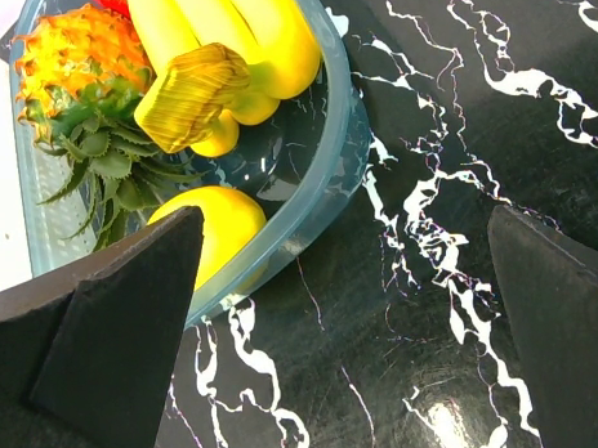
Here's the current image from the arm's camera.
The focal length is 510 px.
- fingers to the tub at <333, 161> how far
A: 5 inches
B: 3 inches
- B
